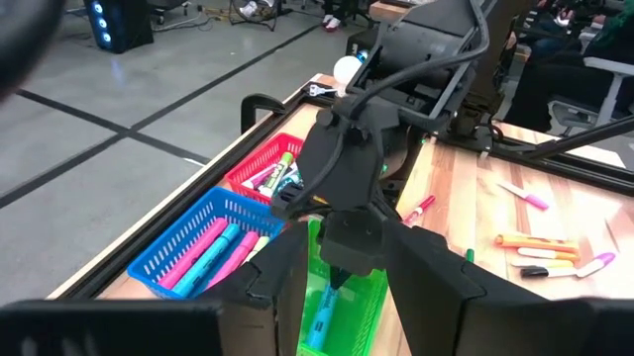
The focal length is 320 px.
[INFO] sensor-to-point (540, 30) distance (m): 1.76
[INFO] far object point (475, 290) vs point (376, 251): point (376, 251)
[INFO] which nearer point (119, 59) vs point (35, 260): point (35, 260)
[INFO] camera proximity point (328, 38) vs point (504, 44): point (504, 44)
